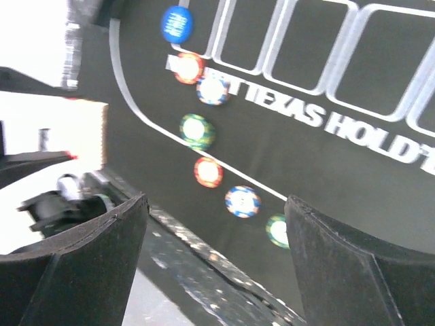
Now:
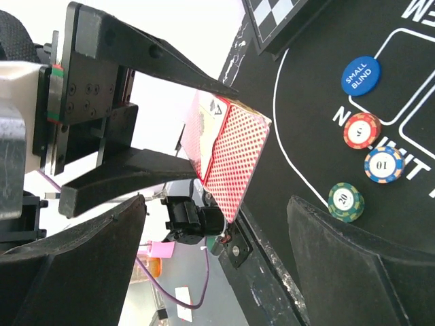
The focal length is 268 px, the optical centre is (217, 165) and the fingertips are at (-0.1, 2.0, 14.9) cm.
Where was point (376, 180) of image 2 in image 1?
[212, 104]
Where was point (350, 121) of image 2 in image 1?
[179, 64]
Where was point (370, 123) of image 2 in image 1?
[195, 61]
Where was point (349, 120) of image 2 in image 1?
[179, 64]
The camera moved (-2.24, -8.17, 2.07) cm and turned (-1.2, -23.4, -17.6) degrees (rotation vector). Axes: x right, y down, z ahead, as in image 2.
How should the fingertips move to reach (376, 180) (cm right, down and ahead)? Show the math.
Same point in image 1: (212, 104)
Lens distortion: small
Without the rotation = (212, 104) rotated by (1.2, 23.4, 17.6) degrees = (348, 111)
Shift in y = 111 - 180 = -69 px
Pixels from centre = 111 - 165 = -54 px
Depth = (focal length * move down - pixels from centre * move ahead) / shift = (268 * (-8.17) - (-54) * 2.07) / (-69) = (-2189.56 - (-111.78)) / (-69) = -2077.78 / (-69) = 30.1 cm
Right of the camera = (x - centre x) * depth / focal length = (376 - 217) * 30.1 / 268 = 17.9 cm
Down from the camera = (y - centre y) * depth / focal length = (180 - 165) * 30.1 / 268 = 1.7 cm
Offset = (right, down, depth) - fingertips = (17.9, 1.7, 30.1) - (-0.1, 2.0, 14.9) = (18.0, -0.3, 15.2) cm
Would closing now pinch that exact spot? no
